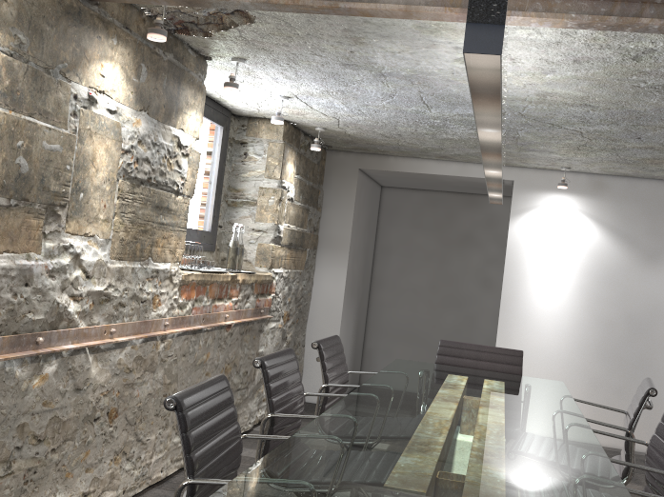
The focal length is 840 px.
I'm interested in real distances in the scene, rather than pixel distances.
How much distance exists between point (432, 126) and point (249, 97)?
1193mm

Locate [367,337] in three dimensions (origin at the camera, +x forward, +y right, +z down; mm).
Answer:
(8446, 352, 889)

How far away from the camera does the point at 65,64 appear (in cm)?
296

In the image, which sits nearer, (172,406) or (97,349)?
(172,406)

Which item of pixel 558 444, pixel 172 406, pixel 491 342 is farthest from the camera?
pixel 491 342

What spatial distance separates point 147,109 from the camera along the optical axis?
12.0ft

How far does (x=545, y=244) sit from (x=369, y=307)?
2217 millimetres

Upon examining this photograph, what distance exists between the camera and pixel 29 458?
301 cm

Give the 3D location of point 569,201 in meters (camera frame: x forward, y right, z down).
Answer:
(6.79, 1.91, -0.38)

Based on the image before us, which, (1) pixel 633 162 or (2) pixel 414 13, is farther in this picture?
(1) pixel 633 162

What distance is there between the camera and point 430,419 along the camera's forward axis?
2.91 m

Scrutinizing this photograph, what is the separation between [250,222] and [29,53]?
10.5 feet

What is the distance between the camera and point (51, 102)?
9.52 feet

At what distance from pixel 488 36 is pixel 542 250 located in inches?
215

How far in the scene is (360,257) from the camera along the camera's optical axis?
7.72 m

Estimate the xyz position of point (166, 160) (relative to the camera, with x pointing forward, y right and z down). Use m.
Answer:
(3.86, -0.76, -0.40)

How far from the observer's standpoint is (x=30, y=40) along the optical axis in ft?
8.98

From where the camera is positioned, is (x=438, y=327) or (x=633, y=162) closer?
(x=633, y=162)

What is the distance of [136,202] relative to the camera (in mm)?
3645

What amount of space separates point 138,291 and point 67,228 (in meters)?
0.70

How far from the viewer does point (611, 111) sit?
4378mm

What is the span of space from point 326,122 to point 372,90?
125cm

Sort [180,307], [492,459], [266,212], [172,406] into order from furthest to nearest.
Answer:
[266,212] → [180,307] → [492,459] → [172,406]
